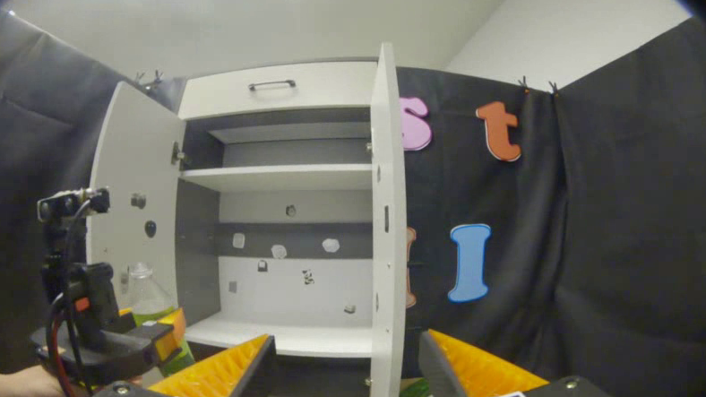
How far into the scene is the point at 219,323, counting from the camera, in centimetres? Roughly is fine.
71 centimetres

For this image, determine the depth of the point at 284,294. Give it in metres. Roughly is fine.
0.83 metres

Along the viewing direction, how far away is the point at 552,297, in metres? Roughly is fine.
0.91 metres

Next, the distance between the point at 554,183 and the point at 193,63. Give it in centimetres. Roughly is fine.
279 centimetres

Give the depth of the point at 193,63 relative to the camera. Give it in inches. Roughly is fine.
79 inches

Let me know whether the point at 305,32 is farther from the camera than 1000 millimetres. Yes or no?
Yes

